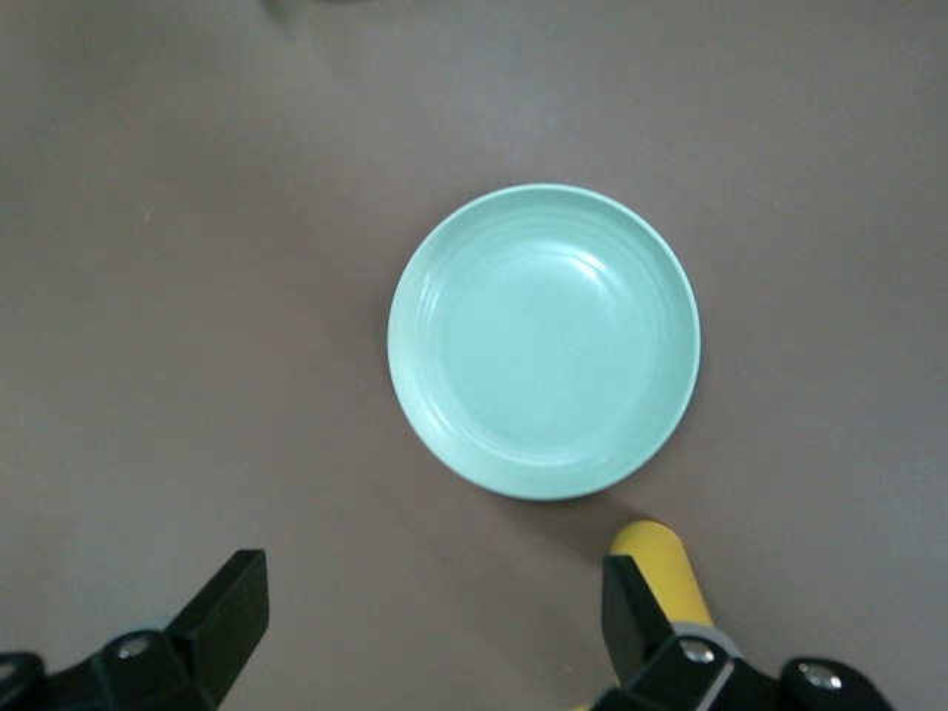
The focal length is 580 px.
Relative to the gripper, the mint-green plate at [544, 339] is on the right.
The z-distance from the camera to the mint-green plate is 38.0 centimetres.
